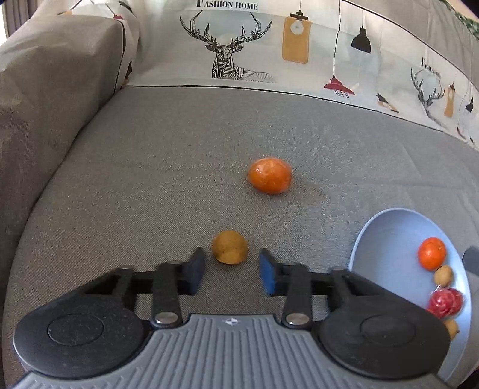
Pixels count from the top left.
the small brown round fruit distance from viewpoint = 16cm
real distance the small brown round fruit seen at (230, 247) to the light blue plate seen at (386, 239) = 16cm
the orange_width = 4cm
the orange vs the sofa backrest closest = the orange
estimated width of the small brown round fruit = 3cm
